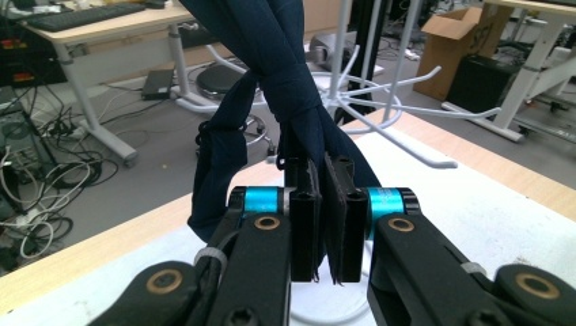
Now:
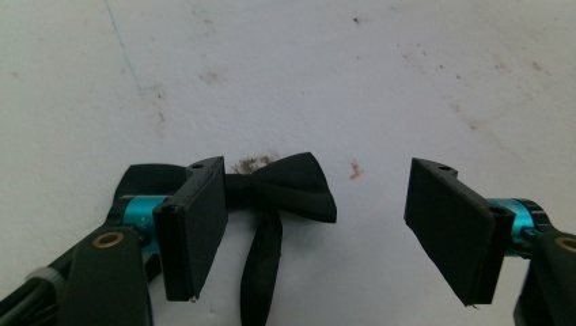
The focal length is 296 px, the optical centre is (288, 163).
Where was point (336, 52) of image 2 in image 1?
out of view
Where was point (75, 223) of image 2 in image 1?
out of view
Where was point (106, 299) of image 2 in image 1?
on the gripper
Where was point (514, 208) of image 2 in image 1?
on the gripper
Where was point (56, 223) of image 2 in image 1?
out of view
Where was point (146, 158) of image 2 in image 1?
out of view
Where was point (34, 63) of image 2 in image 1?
out of view
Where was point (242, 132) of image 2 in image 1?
out of view
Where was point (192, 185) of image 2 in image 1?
on the gripper
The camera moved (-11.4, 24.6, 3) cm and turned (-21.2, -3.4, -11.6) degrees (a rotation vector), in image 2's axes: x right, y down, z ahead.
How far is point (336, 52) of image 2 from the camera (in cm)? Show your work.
Same point in image 1: out of view, so can't triangulate
Estimated depth ≈ 21.2 cm
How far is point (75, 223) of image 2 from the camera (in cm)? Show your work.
Same point in image 1: out of view, so can't triangulate
Estimated depth ≈ 13.6 cm
